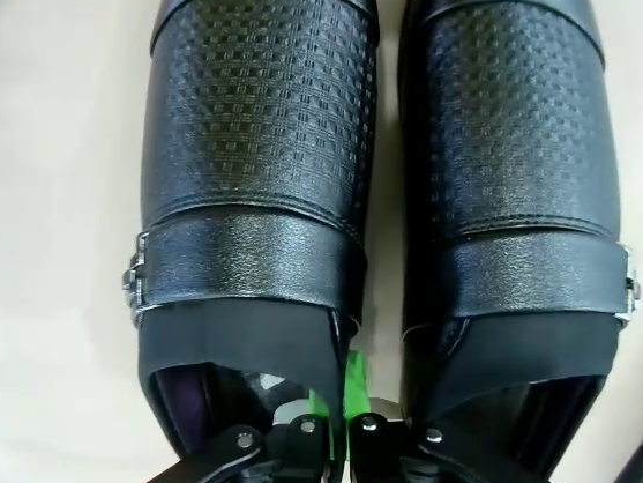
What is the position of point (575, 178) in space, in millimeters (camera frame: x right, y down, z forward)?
(73, -19, 105)

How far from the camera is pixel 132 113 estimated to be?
171 millimetres

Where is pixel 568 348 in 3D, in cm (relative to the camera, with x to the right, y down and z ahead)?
(6.5, 2.8, 9.5)

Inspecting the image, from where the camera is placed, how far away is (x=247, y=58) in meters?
0.11

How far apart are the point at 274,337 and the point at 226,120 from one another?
0.193 feet

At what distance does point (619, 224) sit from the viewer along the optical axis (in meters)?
0.11

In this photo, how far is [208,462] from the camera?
85mm

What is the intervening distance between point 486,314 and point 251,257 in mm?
61

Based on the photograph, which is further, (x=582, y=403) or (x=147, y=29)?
(x=147, y=29)

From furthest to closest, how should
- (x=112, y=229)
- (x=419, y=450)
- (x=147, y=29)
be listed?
1. (x=112, y=229)
2. (x=147, y=29)
3. (x=419, y=450)

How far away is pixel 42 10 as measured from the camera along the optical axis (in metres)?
0.15

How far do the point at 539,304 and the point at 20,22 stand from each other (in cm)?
25.3

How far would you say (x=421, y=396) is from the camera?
0.11m

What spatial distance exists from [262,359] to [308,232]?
3.3 cm

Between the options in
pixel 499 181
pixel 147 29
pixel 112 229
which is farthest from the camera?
pixel 112 229

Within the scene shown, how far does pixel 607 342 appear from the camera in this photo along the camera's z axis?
0.10 m

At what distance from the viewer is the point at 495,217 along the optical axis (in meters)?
0.11

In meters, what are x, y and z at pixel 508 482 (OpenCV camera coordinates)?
(0.041, 0.053, 0.076)

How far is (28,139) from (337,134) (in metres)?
0.17

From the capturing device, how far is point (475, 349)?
102 millimetres

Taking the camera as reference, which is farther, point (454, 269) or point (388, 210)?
point (388, 210)

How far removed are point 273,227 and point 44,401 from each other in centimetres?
26.4

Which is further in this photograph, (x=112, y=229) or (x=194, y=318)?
(x=112, y=229)
